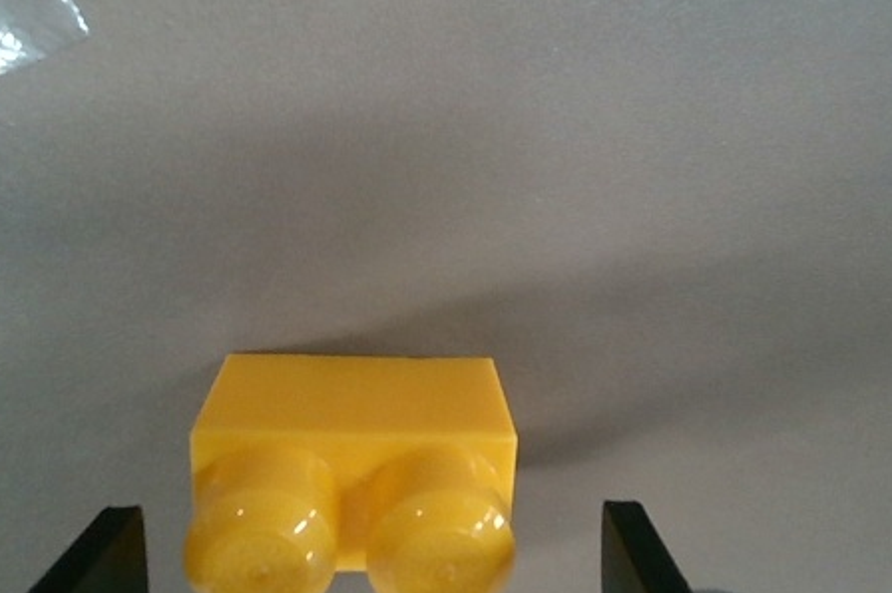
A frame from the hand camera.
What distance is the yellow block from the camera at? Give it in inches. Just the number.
5.8
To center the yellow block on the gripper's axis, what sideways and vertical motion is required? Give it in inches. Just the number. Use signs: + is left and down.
[0.3, -0.7]
